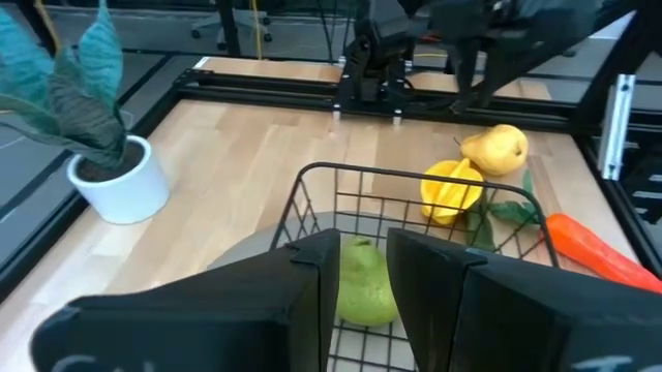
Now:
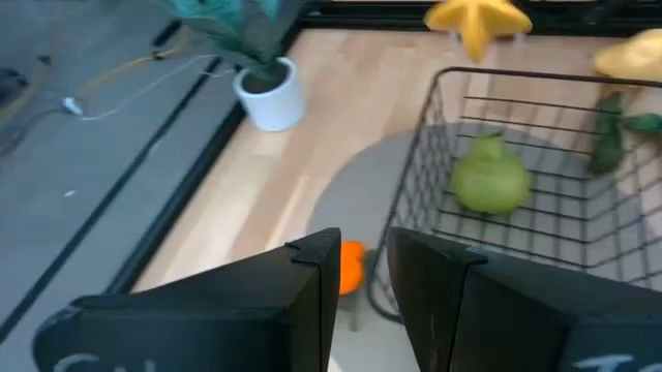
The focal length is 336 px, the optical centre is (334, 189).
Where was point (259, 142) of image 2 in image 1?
[103, 237]
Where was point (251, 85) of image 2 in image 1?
[89, 172]
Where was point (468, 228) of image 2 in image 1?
[347, 344]
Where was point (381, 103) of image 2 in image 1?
[257, 188]
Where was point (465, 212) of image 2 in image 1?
[344, 324]
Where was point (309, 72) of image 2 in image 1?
[180, 150]
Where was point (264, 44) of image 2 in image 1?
[95, 127]
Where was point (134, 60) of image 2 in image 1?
out of view
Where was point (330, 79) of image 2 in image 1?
[203, 158]
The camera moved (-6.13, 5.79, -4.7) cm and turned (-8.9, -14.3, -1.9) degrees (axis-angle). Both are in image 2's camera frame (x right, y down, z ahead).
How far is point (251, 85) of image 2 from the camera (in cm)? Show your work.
Match in image 1: (89, 172)
Lens distortion: small
Corrected for the turn = (89, 172) rotated by (8.9, 14.3, 1.9) degrees = (198, 118)
Shift in x = 198 - 251 = -53 px
Pixels from centre = 198 - 334 = -136 px
Depth = (focal length · move right - pixels from centre · move ahead) / shift = (336 · (-6.13) - (-136) · (-4.7)) / (-53) = (-2059.68 - 639.2) / (-53) = -2698.88 / (-53) = 50.9 cm
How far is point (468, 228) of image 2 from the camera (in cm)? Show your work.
Match in image 1: (347, 344)
Lens distortion: small
Corrected for the turn = (347, 344) rotated by (8.9, 14.3, 1.9) degrees = (426, 291)
Shift in y = 291 - 228 = 63 px
Pixels from centre = 291 - 189 = 102 px
Depth = (focal length · move down - pixels from centre · move ahead) / shift = (336 · 5.79 - 102 · (-4.7)) / 63 = (1945.44 - (-479.4)) / 63 = 2424.84 / 63 = 38.5 cm
